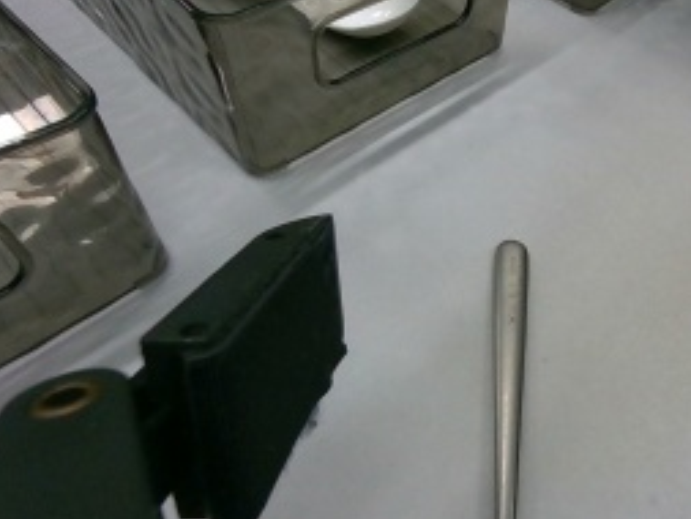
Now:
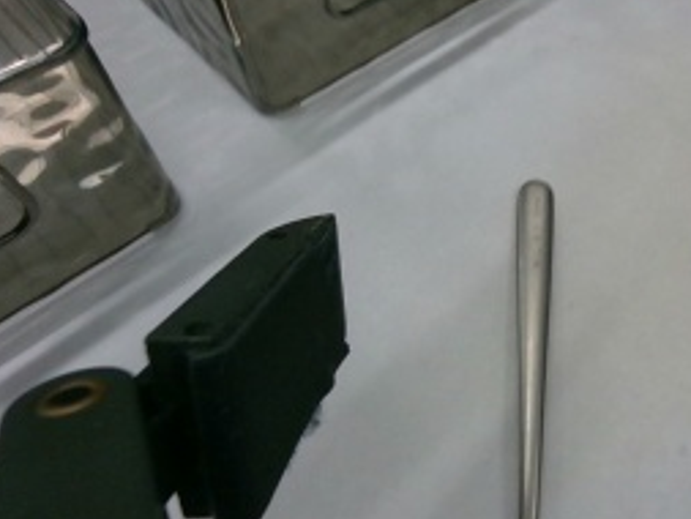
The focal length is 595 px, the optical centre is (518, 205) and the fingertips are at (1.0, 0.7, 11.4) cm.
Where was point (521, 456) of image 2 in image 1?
[496, 508]
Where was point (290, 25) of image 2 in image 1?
[282, 94]
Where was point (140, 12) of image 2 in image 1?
[137, 78]
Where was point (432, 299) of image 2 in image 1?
[411, 353]
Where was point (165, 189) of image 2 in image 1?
[155, 248]
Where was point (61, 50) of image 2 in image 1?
[70, 118]
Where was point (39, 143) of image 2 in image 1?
[39, 203]
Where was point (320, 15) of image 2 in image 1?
[310, 84]
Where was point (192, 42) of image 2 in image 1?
[186, 107]
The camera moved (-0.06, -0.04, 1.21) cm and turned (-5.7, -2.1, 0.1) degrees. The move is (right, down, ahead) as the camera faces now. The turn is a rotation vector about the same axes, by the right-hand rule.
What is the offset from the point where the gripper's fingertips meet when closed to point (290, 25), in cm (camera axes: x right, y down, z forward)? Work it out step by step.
In image 1: (282, 94)
Lens distortion: small
With the camera's turn undone = (282, 94) rotated by (5.7, 2.1, -0.1) degrees = (301, 34)
Disparity in x = 301 − 290 = 11 px
Pixels from centre = 301 − 518 = -217 px
Depth = (focal length × move right − pixels from centre × move ahead) / disparity = (595 × (-0.06) − (-217) × 1.21) / 11 = (-35.7 − (-262.57)) / 11 = 226.87 / 11 = 20.6 cm
Right of the camera = (x − centre x) × depth / focal length = (290 − 518) × 20.6 / 595 = -7.9 cm
Down from the camera = (y − centre y) × depth / focal length = (25 − 205) × 20.6 / 595 = -6.2 cm
From the fingertips = (right, down, depth) − fingertips = (-7.9, -6.2, 20.6) − (1.0, 0.7, 11.4) = (-8.9, -6.9, 9.2) cm
Between the fingers? no
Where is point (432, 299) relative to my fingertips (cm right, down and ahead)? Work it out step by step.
In image 1: (411, 353)
Lens distortion: small
With the camera's turn undone = (411, 353) rotated by (5.7, 2.1, -0.1) degrees = (435, 291)
Disparity in y = 291 − 299 = -8 px, too small to triangulate
Depth ≈ 19.8 cm
Right of the camera = (x − centre x) × depth / focal length = (432 − 518) × 19.8 / 595 = -2.9 cm
Down from the camera = (y − centre y) × depth / focal length = (299 − 205) × 19.8 / 595 = 3.1 cm
From the fingertips = (right, down, depth) − fingertips = (-2.9, 3.1, 19.8) − (1.0, 0.7, 11.4) = (-3.9, 2.4, 8.4) cm
Between the fingers? no
